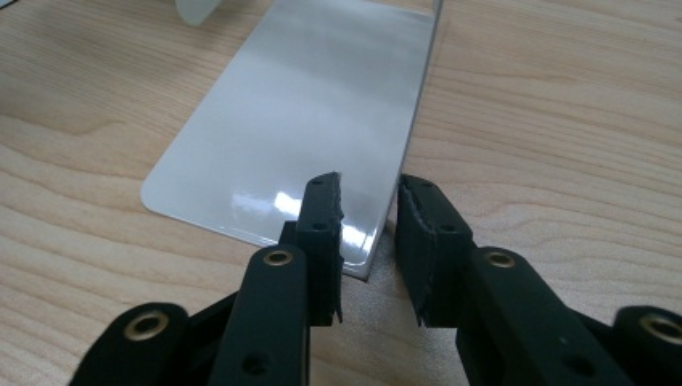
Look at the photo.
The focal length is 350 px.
Please tell me the depth of the glossy grey panel at pixel x=306, y=105 as seen from the camera. (in millimetres) Roughly is fine.
Answer:
Approx. 142 mm
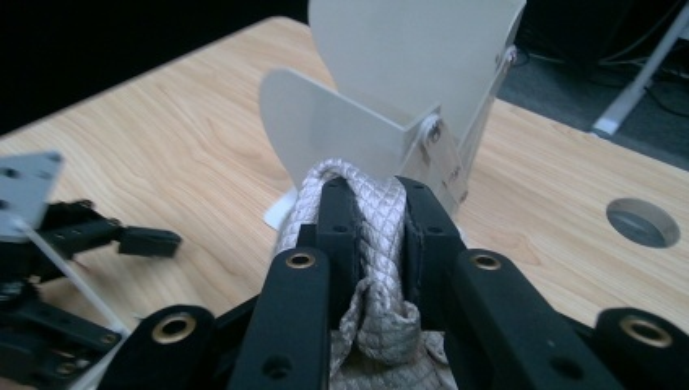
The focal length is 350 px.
Please tell me the depth of the cloth at pixel x=369, y=242 as seen from the camera. (in millimetres) Roughly is fine.
Answer:
Approx. 87 mm
